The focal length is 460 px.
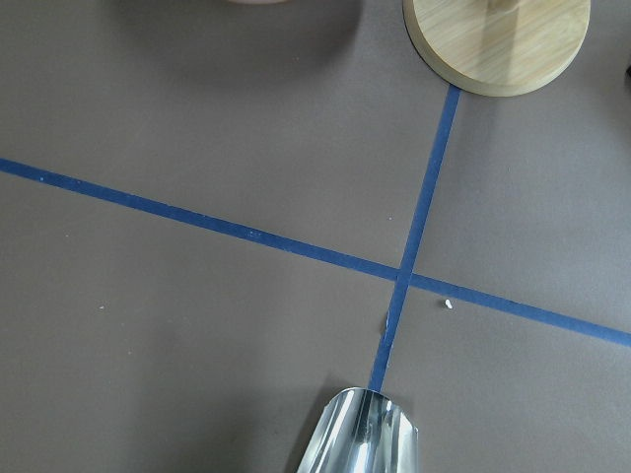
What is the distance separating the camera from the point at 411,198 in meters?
0.36

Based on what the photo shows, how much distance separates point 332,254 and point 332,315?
0.05 metres

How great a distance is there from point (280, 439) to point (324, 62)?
29.3 centimetres

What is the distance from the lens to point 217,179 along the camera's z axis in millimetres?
351

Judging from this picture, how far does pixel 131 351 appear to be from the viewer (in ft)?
1.12

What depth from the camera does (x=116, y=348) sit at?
1.116ft

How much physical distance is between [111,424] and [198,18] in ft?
1.04

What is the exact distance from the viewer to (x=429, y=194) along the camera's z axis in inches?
14.08

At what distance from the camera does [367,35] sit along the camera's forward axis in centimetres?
36.4

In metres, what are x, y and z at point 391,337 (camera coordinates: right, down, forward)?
(0.058, 0.079, 0.349)

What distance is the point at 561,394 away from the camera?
0.35 metres

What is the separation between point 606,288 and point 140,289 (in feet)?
1.19

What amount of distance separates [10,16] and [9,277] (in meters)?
0.20

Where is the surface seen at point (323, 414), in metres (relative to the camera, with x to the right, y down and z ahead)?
(0.005, 0.132, 0.334)

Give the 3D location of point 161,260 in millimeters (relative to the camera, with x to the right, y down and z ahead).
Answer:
(-118, 19, 346)

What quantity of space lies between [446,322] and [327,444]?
126 mm

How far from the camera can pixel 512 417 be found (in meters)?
0.35

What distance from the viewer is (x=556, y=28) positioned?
0.36m
